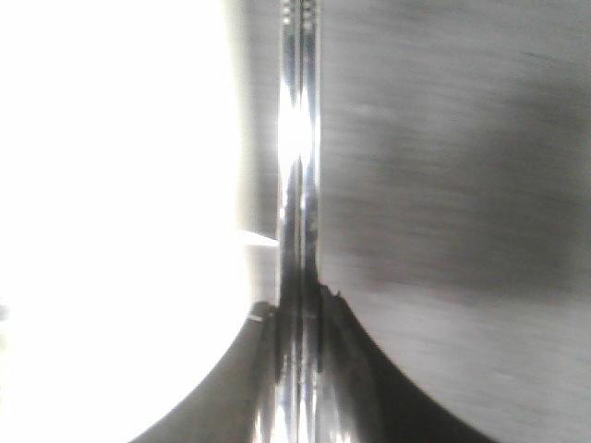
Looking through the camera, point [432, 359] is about 17.6 centimetres away.
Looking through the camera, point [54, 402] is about 19.7 centimetres away.
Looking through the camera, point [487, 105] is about 15.4 centimetres away.
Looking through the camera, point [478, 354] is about 17.3 centimetres away.
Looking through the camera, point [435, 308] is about 17.1 centimetres away.
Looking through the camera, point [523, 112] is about 15.3 centimetres away.
